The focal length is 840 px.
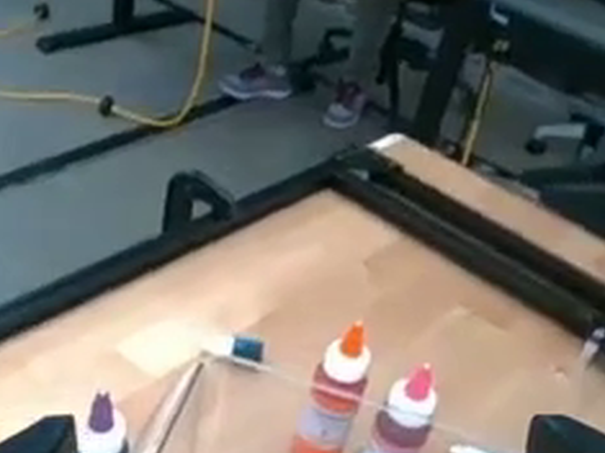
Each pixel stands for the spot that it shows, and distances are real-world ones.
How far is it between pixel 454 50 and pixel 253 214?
1.752m

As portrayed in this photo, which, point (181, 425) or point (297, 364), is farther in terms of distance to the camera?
point (297, 364)

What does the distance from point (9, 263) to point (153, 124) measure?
0.903 m

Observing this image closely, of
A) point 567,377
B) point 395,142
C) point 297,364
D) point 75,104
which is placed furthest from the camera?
point 75,104

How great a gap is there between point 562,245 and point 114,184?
178.2cm

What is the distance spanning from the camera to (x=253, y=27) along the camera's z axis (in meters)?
3.668

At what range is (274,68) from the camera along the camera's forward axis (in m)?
3.309

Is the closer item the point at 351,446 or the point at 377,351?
the point at 351,446

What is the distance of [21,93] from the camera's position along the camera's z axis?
9.194ft

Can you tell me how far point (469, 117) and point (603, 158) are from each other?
2357 millimetres

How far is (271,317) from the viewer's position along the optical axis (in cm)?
71.0

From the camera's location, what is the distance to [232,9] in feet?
12.379

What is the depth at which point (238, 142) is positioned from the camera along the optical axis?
2840 millimetres

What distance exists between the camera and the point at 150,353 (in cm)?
64.0

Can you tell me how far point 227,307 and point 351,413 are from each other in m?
0.188

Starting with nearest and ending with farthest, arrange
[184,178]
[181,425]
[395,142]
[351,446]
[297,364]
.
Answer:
[181,425] < [351,446] < [297,364] < [184,178] < [395,142]

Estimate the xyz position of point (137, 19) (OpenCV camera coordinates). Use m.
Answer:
(-0.684, -0.844, 3.452)

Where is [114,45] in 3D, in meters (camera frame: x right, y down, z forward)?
(-0.744, -0.707, 3.279)

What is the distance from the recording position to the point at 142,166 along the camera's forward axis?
2.589 metres

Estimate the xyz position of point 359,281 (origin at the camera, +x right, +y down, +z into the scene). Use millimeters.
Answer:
(50, 52, 782)

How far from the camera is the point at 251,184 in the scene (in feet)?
8.691

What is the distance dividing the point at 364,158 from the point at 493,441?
2.787ft
